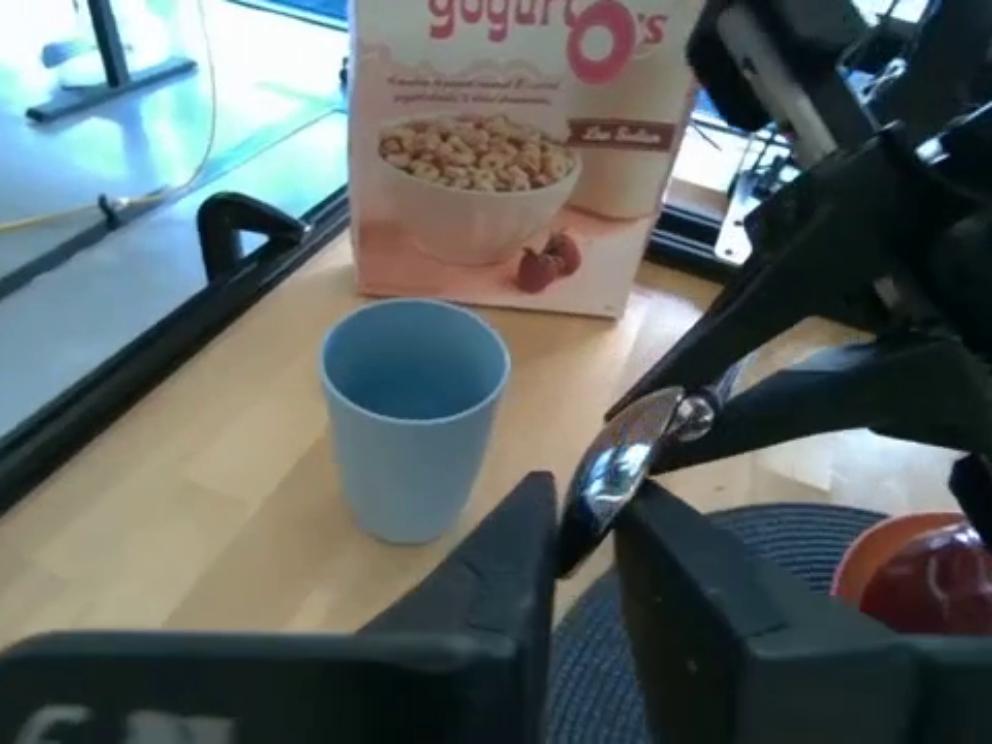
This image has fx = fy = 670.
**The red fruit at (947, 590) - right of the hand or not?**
yes

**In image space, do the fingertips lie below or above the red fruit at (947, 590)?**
above

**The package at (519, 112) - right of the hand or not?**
no

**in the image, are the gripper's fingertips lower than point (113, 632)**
no

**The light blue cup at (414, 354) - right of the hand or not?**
no

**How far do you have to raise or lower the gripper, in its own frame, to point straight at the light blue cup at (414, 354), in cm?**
4.2 down

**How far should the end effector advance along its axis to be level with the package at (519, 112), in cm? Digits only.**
32.6

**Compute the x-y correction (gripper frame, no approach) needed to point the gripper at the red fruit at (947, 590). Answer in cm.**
15.7 right, 11.1 down

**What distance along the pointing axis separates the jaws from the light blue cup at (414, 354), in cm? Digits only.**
20.4

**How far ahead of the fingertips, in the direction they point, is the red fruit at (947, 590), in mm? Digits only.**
120

